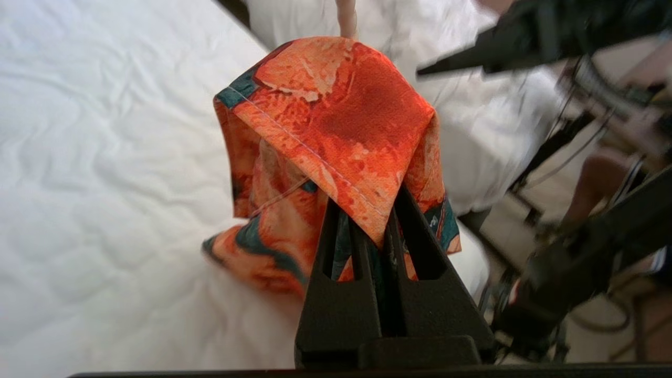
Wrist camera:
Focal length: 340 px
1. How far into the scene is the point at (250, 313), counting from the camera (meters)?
0.459 meters
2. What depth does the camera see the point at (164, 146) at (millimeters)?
567 millimeters
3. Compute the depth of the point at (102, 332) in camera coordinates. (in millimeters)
392 millimeters
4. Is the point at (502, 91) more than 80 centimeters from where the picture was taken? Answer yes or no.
yes
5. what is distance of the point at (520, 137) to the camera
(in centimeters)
115.3 centimeters
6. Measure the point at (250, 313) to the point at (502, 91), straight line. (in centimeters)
117.1 centimeters
